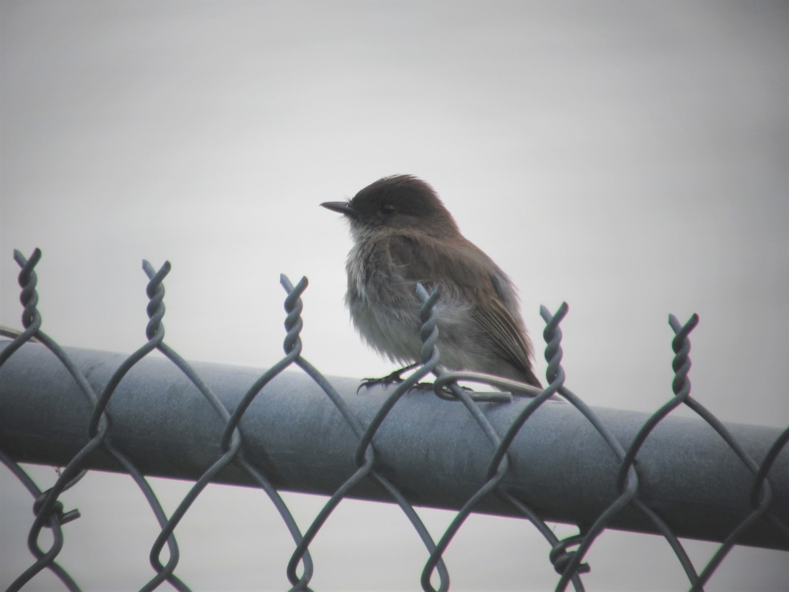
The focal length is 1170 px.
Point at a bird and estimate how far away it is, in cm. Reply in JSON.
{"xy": [432, 261], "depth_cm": 39.1}
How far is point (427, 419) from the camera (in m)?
0.239
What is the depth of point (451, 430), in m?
0.237
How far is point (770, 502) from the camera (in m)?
0.223
